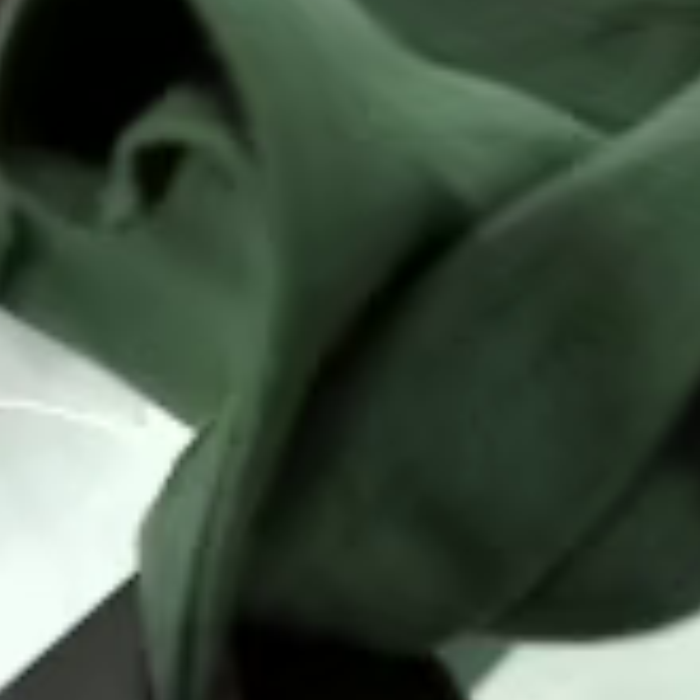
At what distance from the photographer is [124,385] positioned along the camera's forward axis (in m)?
0.450

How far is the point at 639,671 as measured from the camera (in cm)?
38.9

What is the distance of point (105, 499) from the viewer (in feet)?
1.512

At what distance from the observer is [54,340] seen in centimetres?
46.2

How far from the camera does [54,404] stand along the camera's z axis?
0.467m

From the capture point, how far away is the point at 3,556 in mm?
487

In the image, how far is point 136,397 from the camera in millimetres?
448

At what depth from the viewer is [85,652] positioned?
0.523 feet

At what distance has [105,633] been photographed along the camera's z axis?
166 millimetres
